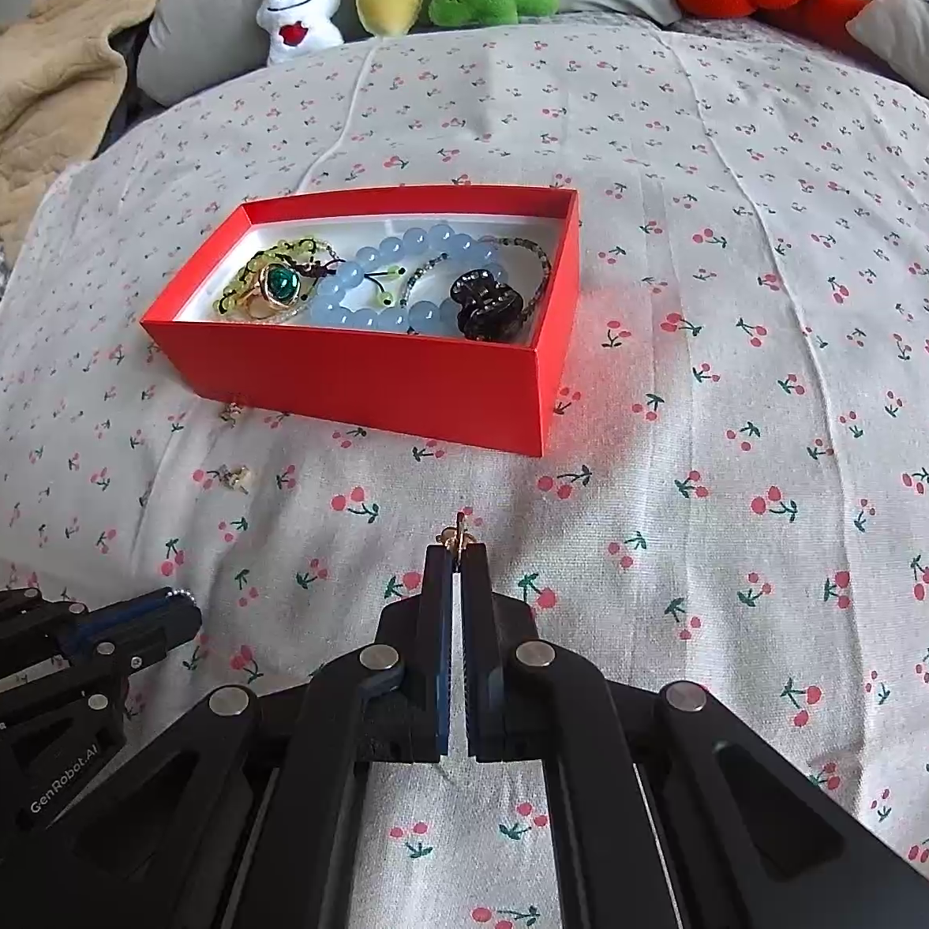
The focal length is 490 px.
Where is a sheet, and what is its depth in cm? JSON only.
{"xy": [788, 297], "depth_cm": 19.0}
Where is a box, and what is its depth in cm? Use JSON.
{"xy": [392, 384], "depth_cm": 16.6}
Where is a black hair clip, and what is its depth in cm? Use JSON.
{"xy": [485, 305], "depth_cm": 15.6}
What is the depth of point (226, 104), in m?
0.400
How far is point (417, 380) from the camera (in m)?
0.159
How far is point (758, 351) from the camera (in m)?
0.178
